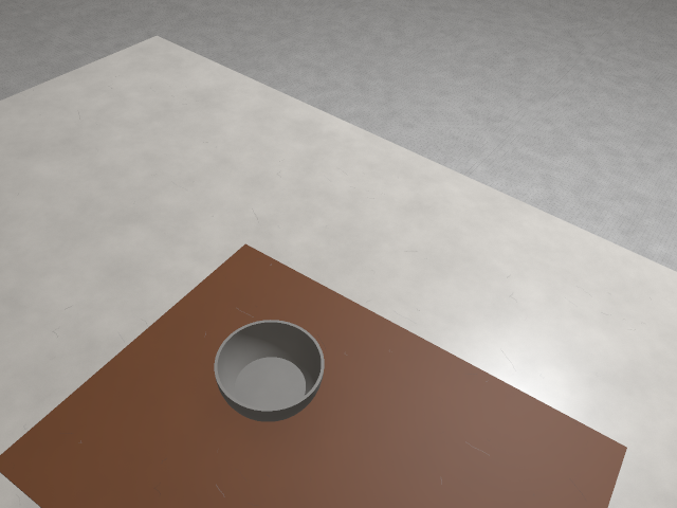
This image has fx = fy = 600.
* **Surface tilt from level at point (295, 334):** 82 deg
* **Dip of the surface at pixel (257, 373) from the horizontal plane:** 0 deg
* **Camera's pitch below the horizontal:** 44 deg
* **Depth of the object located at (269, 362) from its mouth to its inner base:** 4 centimetres
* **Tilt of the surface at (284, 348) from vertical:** 30 deg
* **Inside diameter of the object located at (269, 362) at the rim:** 9 centimetres
